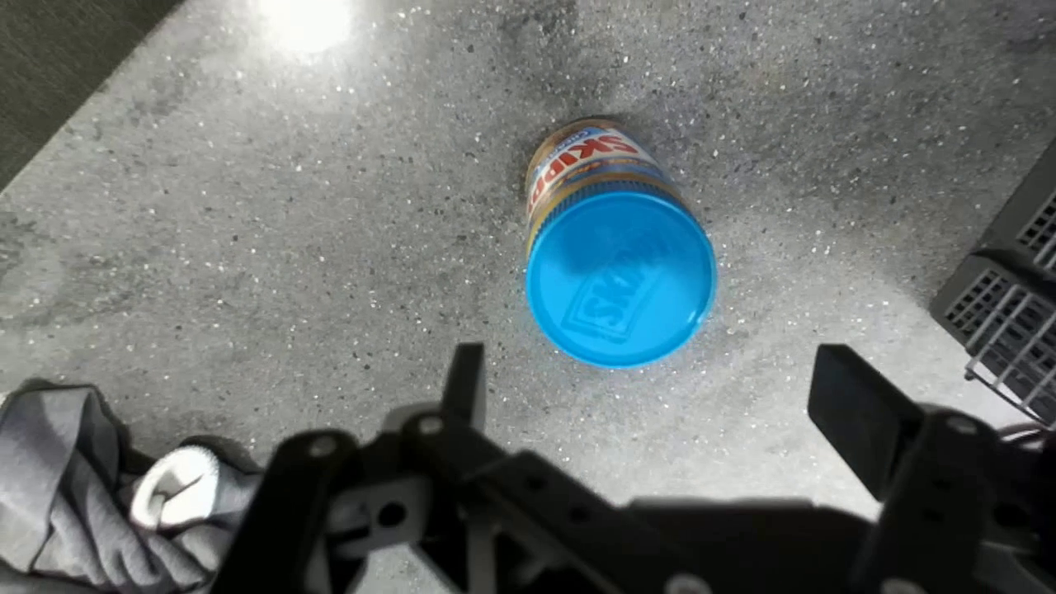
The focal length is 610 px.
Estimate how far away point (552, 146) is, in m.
0.311
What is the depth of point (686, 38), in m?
0.319
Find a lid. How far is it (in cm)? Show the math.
Pixel: (621, 281)
Endpoints: (557, 346), (682, 208)
Size in the image = sqrt((682 - 557)**2 + (346 - 208)**2) = 186 px
Physical size ~ 7.1 cm
Depth = focal length * physical size / size in the image = 610 * 7.1 / 186 = 23.3 cm
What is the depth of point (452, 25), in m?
0.308
